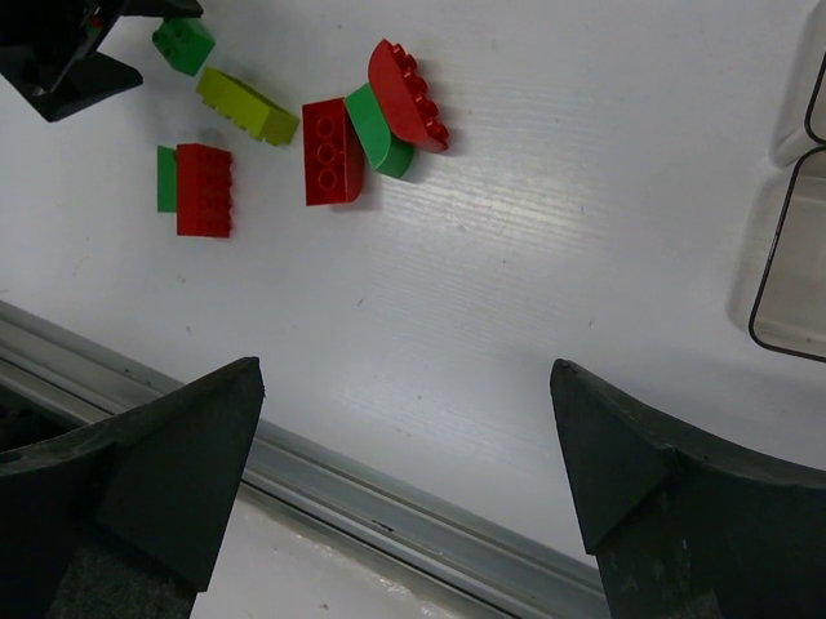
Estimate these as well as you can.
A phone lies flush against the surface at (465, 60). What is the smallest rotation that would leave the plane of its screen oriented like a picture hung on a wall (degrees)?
90
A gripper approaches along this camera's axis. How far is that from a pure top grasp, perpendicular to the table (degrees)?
25
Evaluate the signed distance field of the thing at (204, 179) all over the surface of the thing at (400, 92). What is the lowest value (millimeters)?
131
